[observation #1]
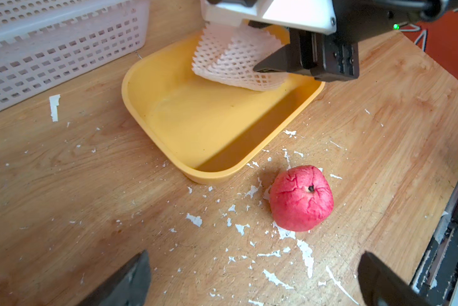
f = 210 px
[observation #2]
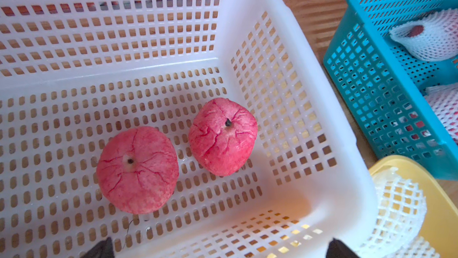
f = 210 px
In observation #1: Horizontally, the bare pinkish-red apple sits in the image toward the right.
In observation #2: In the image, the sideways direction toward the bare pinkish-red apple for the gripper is left.
